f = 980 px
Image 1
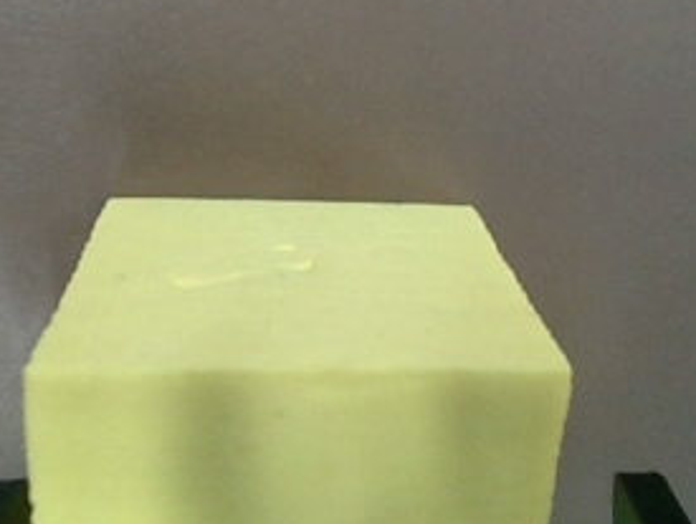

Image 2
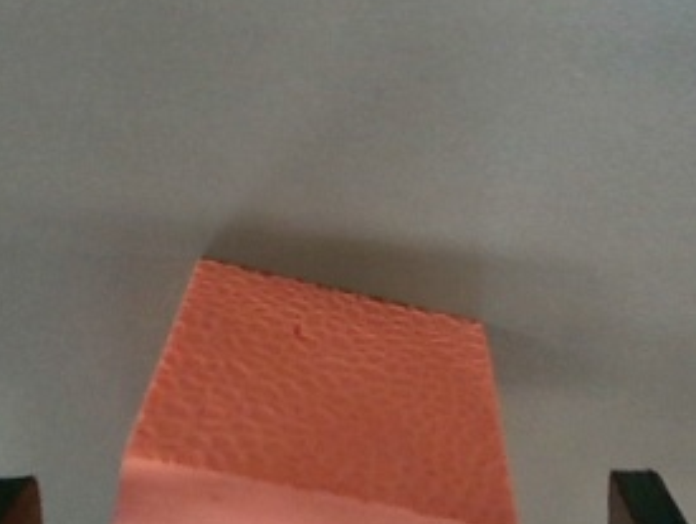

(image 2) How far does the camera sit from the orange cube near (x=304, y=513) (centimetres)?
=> 15.1 centimeters
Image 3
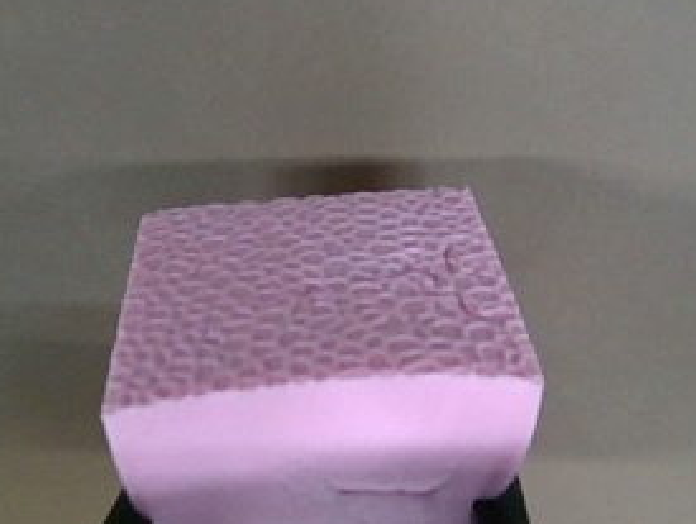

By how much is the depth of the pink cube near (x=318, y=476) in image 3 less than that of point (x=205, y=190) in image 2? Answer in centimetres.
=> 5.5 centimeters
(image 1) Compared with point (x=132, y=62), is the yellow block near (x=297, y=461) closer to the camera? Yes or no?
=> yes
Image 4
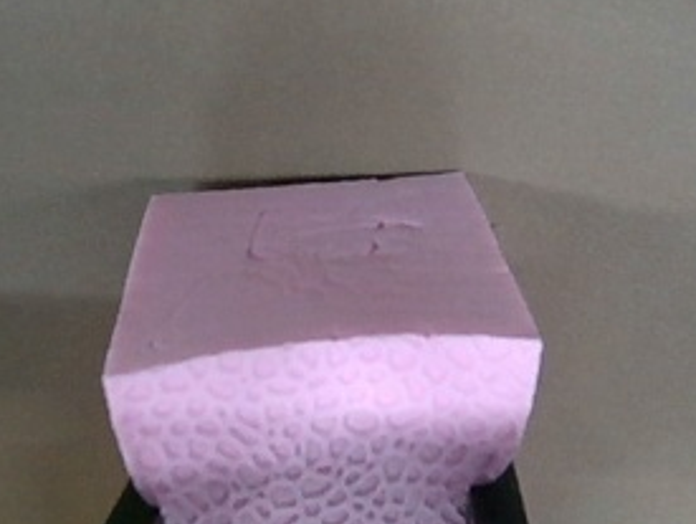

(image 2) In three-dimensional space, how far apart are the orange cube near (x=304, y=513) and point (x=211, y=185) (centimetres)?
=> 6.8 centimeters
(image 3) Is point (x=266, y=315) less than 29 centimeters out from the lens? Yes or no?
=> yes
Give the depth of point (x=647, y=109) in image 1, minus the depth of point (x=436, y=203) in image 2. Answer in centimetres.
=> -2.8 centimeters
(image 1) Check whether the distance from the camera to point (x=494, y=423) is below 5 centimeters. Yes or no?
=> no
